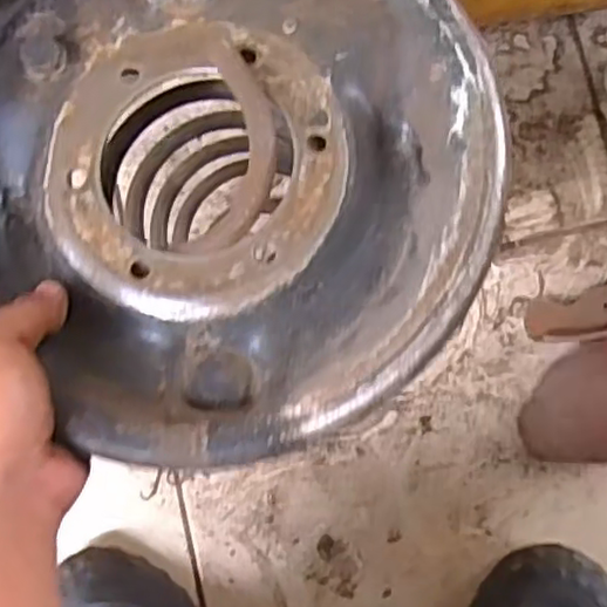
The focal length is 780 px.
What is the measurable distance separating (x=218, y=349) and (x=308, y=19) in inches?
6.33

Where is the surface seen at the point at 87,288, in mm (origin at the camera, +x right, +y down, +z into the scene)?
(-99, -7, 349)

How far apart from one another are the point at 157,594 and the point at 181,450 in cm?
33.6

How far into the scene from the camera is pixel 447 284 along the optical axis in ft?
1.058

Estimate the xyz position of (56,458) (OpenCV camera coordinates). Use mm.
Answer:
(-102, 64, 314)

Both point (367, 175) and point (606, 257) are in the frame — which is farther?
point (606, 257)

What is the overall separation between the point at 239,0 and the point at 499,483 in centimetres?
42.3

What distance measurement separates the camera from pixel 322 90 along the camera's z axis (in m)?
0.358

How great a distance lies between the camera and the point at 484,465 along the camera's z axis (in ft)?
2.046

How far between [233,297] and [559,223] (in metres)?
0.385

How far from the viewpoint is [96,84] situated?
1.209ft

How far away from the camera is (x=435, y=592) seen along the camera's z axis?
615 millimetres

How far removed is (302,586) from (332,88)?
0.421 m

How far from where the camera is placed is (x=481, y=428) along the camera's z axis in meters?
0.626

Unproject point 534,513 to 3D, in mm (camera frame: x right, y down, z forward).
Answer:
(179, 164, 618)

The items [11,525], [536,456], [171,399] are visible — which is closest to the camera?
[11,525]

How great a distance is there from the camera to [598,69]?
637 mm

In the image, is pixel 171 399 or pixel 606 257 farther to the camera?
pixel 606 257

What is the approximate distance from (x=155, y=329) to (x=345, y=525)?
33.7 cm

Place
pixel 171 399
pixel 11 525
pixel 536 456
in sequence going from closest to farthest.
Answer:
pixel 11 525 → pixel 171 399 → pixel 536 456

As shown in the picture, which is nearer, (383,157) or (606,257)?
(383,157)

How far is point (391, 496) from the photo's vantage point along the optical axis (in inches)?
24.66

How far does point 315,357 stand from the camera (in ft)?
1.101
